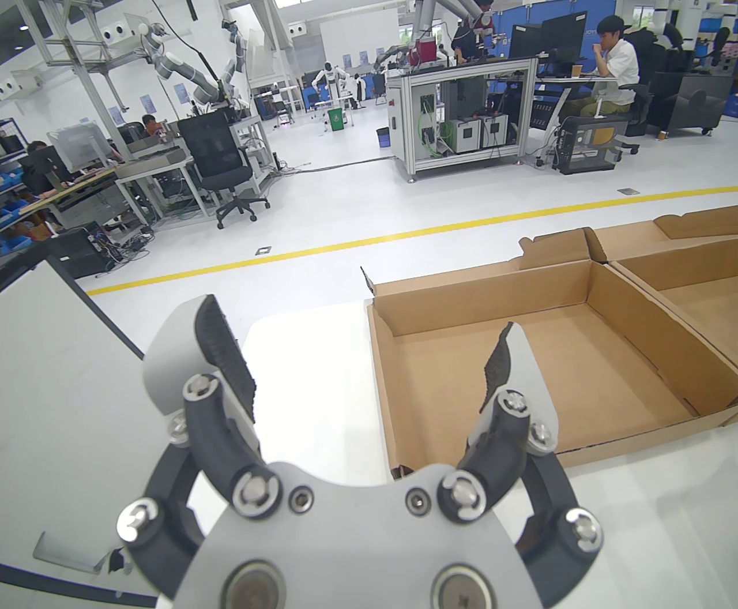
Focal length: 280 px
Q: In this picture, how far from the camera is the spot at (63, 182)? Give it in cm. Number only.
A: 271
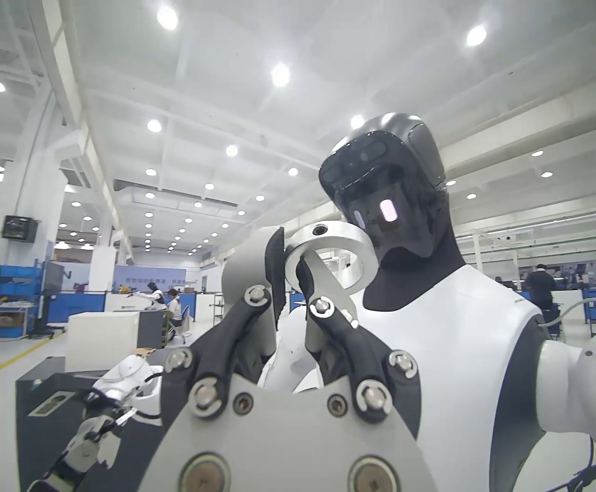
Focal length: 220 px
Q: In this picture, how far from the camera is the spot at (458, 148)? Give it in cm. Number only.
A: 479
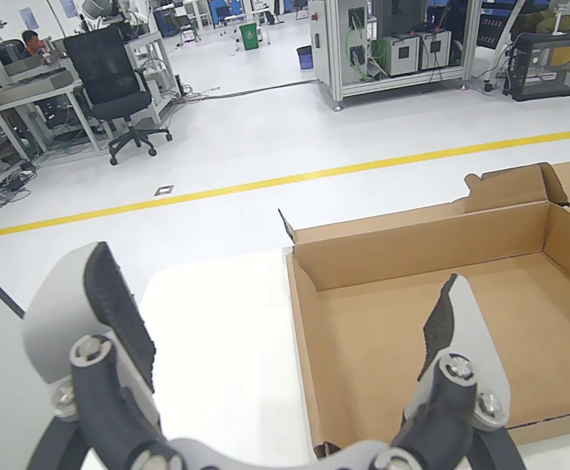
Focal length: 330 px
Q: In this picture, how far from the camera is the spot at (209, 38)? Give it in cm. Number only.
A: 610
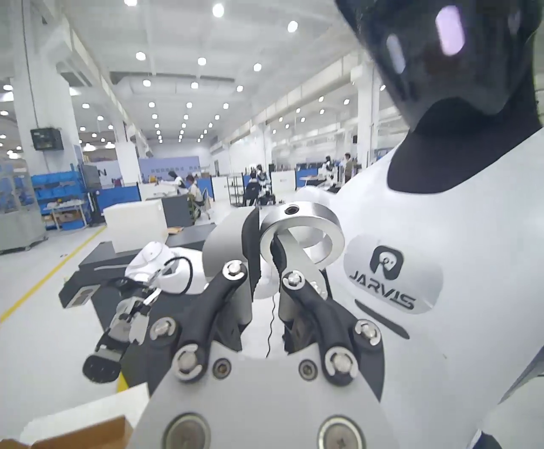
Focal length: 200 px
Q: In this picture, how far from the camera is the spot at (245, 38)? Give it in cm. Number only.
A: 459
